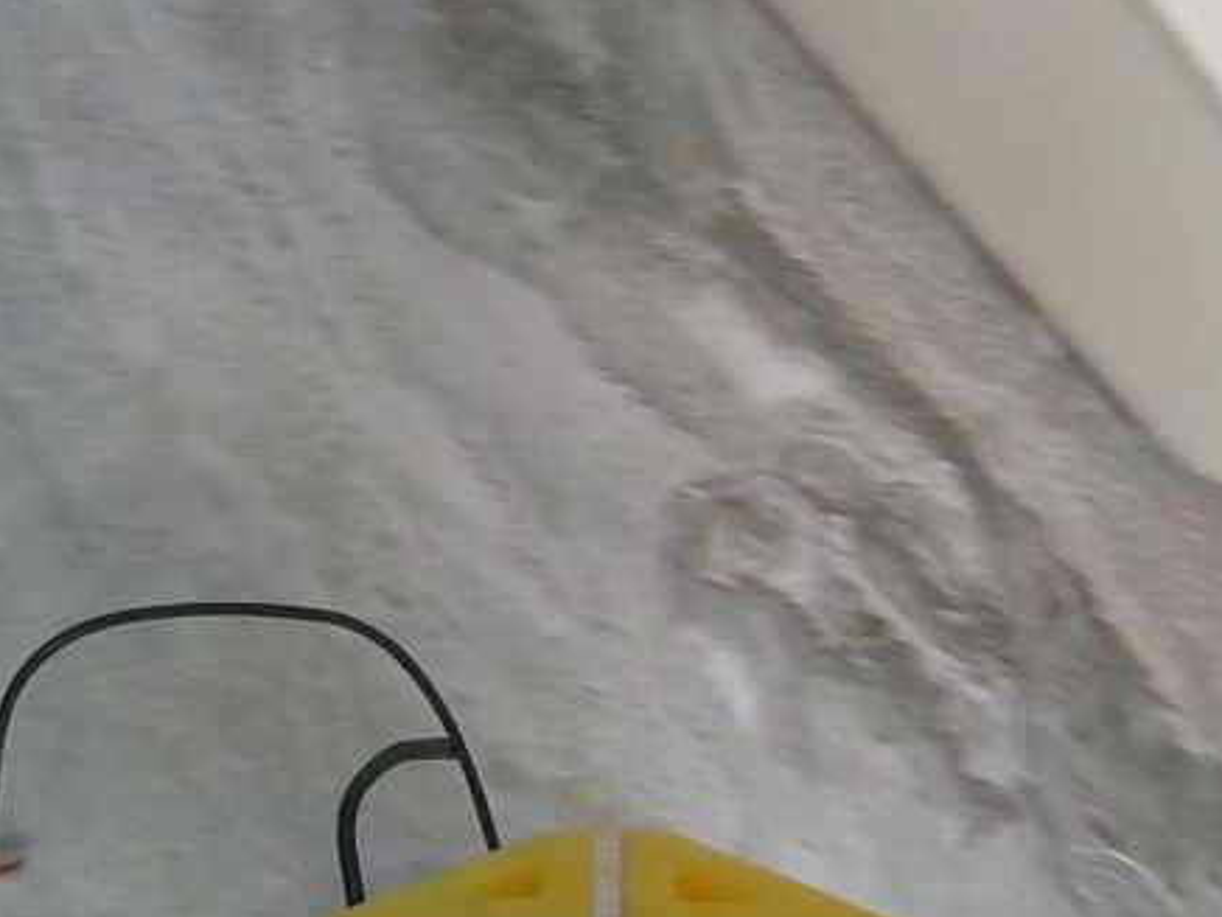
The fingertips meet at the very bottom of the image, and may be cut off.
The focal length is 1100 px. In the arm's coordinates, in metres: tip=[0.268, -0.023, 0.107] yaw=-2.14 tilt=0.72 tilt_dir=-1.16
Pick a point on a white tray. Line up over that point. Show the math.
White tray: at (1167, 37)
Where the gripper would land: (349, 770)
Error right in the image ≈ 0.103 m
Error up in the image ≈ 0.111 m
Image right, in the arm's axes = (cos(yaw), sin(yaw)) = (cos(-2.14), sin(-2.14)) = (-0.539, -0.842)
Image up, in the arm's axes = (-sin(yaw), cos(yaw)) = (0.842, -0.539)
Move = error right × image right + error up × image up = 0.103 × (-0.539, -0.842) + 0.111 × (0.842, -0.539) = (0.038, -0.147) m
New position = tip + move = (0.268, -0.023) + (0.038, -0.147) = (0.306, -0.170) m
Distance to move = √(0.038² + (-0.147)²) = 0.152 m
Already lined up (within 0.02 m)? 0.152 ≥ 0.02, so no
